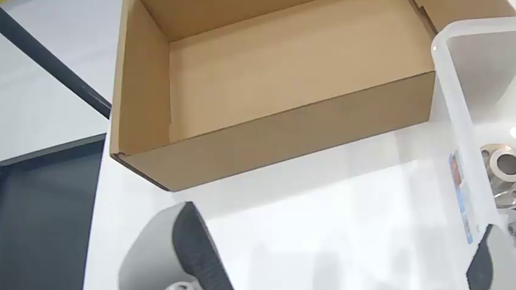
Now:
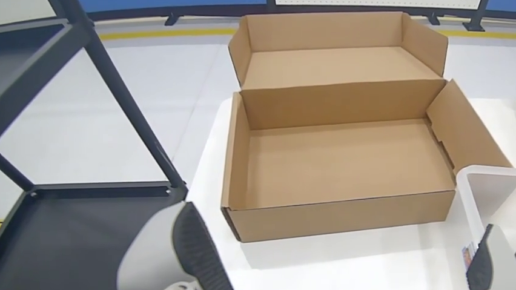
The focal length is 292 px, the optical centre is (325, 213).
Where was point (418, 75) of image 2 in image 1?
out of view
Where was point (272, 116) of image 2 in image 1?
[190, 17]
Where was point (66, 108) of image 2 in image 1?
[28, 70]
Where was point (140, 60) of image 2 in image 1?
out of view
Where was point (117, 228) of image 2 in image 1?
[83, 192]
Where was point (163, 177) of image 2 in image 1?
hidden
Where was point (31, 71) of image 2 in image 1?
out of view
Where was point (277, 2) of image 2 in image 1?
out of view
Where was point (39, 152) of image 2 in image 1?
[15, 124]
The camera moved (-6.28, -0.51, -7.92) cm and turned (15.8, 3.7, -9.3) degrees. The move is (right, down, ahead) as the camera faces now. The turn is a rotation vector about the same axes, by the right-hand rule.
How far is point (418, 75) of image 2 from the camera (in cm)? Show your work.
In image 1: out of view, so can't triangulate
Depth by eye ~ 45.0 cm
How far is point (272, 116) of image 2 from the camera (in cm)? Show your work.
In image 1: (190, 17)
Lens distortion: too large to triangulate
Depth by eye ~ 43.2 cm
